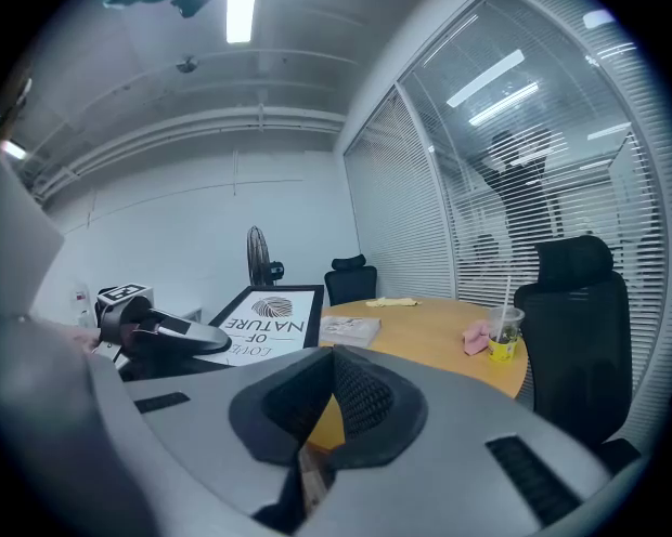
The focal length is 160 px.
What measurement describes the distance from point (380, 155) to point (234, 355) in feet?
5.365

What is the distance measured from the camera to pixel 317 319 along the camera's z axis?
0.224 meters

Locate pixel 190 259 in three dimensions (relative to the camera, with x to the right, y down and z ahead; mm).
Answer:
(-1639, -93, 1484)

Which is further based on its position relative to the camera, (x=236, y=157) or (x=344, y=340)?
(x=236, y=157)

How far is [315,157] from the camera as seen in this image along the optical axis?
1.983m

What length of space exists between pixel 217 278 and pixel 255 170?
1.382 metres

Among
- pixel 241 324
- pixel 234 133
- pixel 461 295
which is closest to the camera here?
pixel 241 324

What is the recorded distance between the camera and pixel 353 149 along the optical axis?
1.628 metres

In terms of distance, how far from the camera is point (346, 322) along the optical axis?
0.687 metres

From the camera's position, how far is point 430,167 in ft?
2.781

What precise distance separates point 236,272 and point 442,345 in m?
1.892

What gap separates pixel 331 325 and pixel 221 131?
2286 mm

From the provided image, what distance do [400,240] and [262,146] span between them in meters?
2.117

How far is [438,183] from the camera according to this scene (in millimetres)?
834

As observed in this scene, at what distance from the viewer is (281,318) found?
218mm

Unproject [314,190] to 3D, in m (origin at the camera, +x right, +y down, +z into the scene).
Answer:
(-0.269, -0.996, 1.943)

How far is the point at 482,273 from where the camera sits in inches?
27.51

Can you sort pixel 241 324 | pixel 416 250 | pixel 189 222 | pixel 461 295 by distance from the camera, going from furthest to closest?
1. pixel 189 222
2. pixel 416 250
3. pixel 461 295
4. pixel 241 324

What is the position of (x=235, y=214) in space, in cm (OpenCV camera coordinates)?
(-115.4, -61.2, 166.0)

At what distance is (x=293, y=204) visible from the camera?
1860mm

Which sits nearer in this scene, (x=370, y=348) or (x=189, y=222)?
(x=370, y=348)

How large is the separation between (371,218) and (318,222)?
26.38 inches
